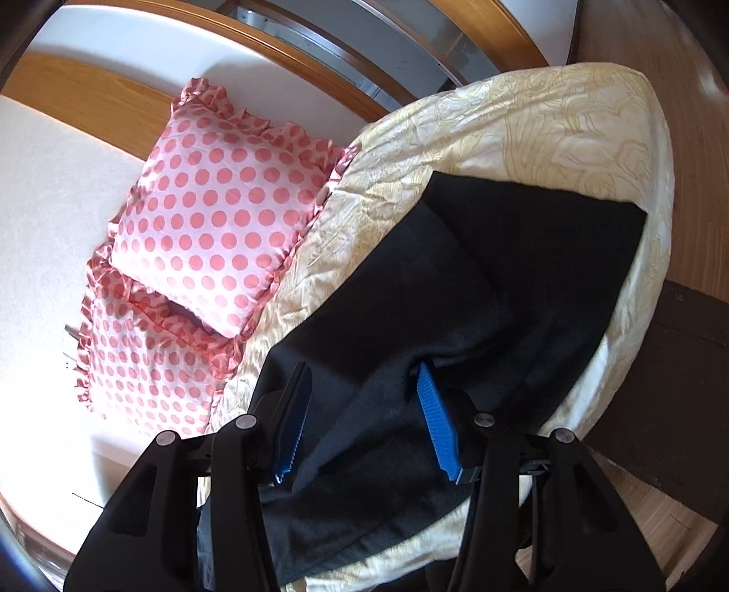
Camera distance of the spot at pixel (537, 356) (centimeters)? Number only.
10.5
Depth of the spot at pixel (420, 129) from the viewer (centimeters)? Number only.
29.2
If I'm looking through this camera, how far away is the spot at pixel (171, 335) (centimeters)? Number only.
51.6
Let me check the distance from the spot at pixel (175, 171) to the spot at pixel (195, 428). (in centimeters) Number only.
57.4
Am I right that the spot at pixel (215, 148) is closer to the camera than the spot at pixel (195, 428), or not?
yes
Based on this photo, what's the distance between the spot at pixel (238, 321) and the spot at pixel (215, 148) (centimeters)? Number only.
32.6
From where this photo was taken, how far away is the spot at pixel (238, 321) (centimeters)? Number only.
50.0
